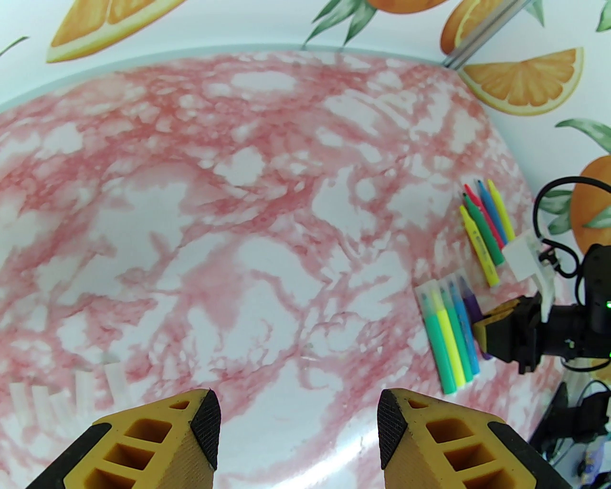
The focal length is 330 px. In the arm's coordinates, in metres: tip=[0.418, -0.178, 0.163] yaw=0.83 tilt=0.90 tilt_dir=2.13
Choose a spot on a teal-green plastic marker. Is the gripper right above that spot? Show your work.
Teal-green plastic marker: pixel (484, 229)
Where the gripper would land: (214, 379)
Gap right in the picture ≈ 0.348 m
Gap up in the picture ≈ 0.176 m
Picture right, in the arm's axes = (cos(yaw), sin(yaw)) = (cos(0.83), sin(0.83)) = (0.675, 0.738)
Picture up, in the arm's axes = (-sin(yaw), cos(yaw)) = (-0.738, 0.675)
Move = gap right × picture right + gap up × picture up = 0.348 × (0.675, 0.738) + 0.176 × (-0.738, 0.675) = (0.105, 0.376) m
New position = tip + move = (0.418, -0.178) + (0.105, 0.376) = (0.523, 0.198) m
Distance to move = √(0.105² + 0.376²) = 0.390 m
Lined up (within 0.02 m)? 0.390 ≥ 0.02, so no
